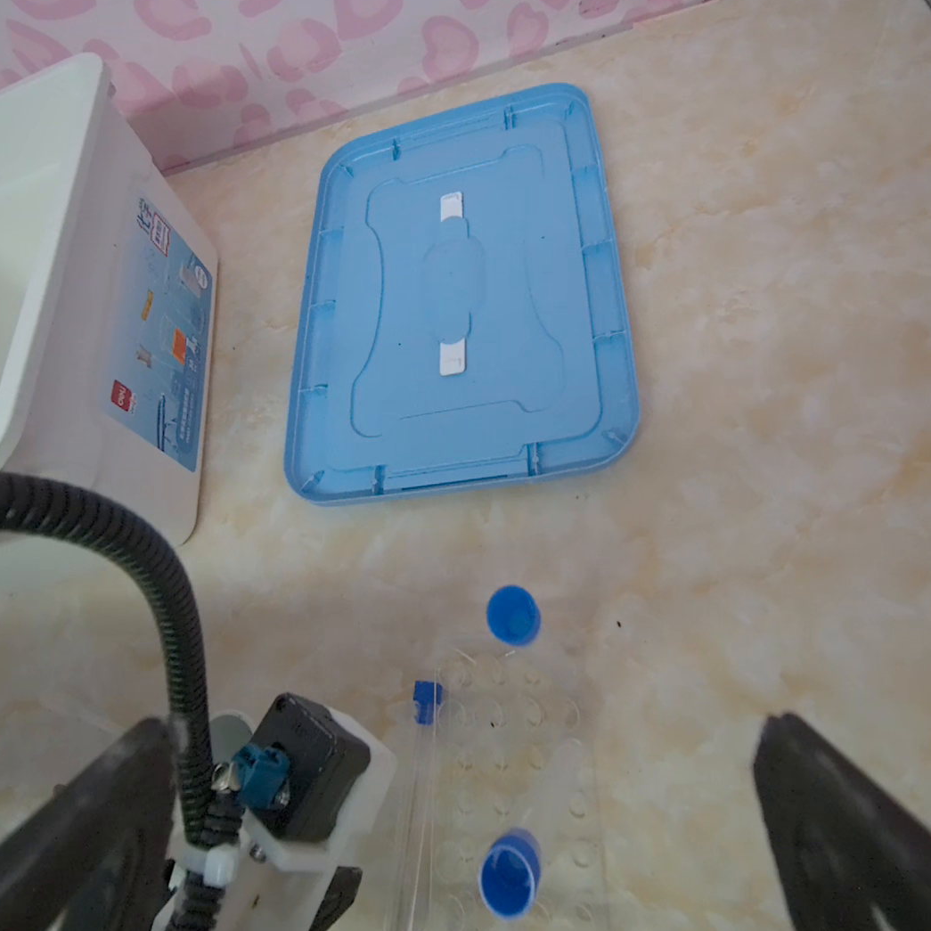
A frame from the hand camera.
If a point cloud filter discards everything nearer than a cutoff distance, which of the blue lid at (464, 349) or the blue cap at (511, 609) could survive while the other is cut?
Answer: The blue lid
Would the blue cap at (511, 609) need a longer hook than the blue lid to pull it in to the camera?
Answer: No
